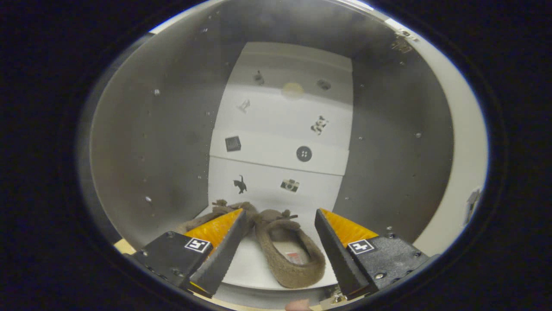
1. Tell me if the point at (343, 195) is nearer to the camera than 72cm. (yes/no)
Yes
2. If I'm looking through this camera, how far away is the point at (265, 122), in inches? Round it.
Roughly 13in
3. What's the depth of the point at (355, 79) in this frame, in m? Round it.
Roughly 0.30m
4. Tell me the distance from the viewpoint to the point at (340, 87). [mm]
Roughly 319mm
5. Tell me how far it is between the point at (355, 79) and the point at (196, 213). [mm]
Roughly 599mm
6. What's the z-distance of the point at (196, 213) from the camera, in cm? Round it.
Roughly 27cm
